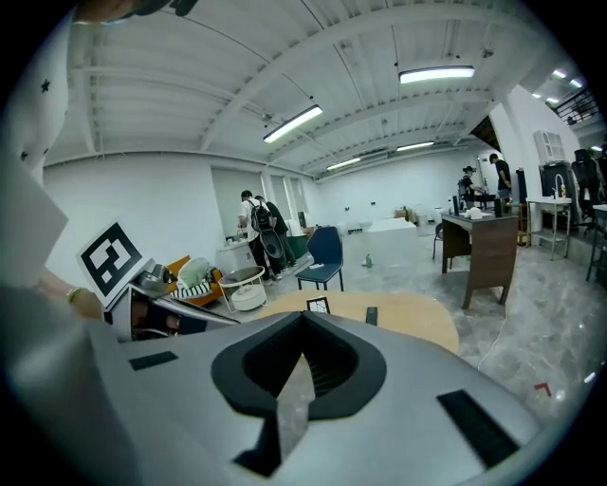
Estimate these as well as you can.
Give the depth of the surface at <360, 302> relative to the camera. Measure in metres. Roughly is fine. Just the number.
0.72
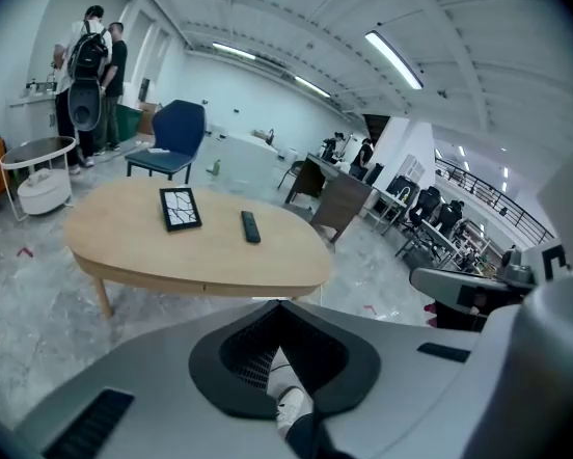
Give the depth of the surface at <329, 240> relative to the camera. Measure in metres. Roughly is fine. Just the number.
1.83
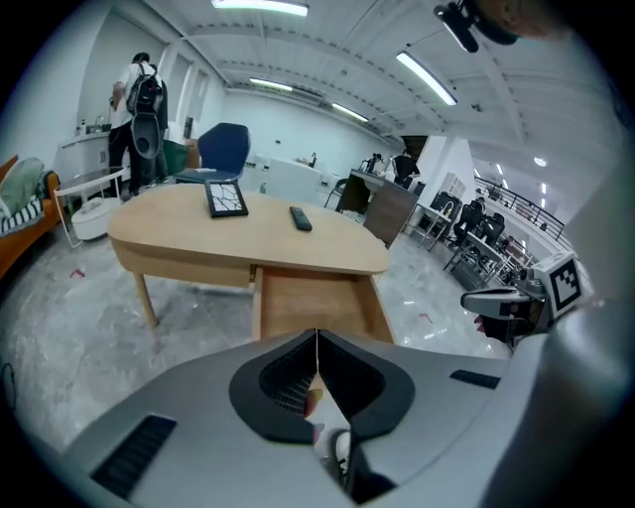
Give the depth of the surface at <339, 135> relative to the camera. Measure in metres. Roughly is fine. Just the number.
4.22
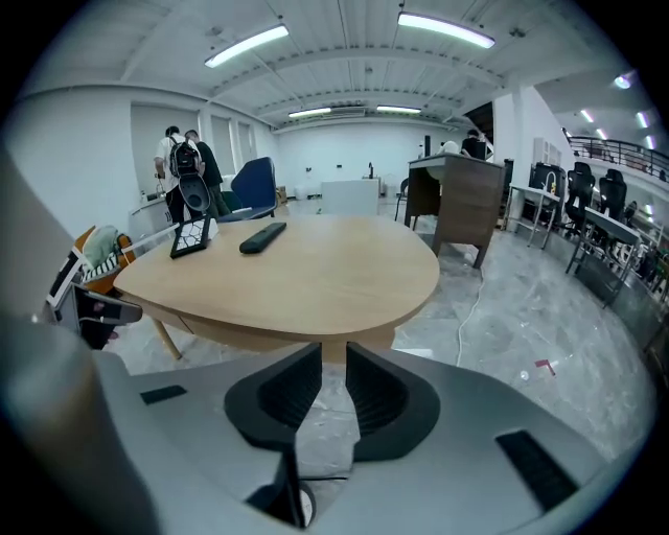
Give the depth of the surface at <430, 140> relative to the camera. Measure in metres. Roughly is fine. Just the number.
0.90
